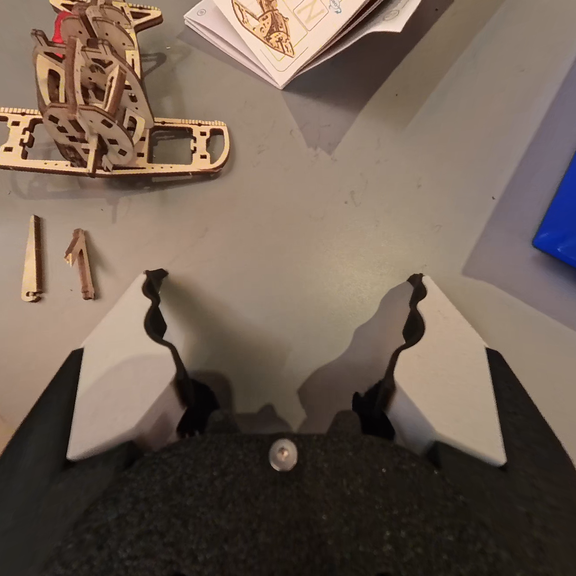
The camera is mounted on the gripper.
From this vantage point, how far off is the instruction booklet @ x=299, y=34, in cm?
16.6
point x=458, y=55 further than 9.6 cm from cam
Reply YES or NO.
YES.
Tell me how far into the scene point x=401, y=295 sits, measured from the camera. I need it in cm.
14.1
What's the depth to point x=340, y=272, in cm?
14.3
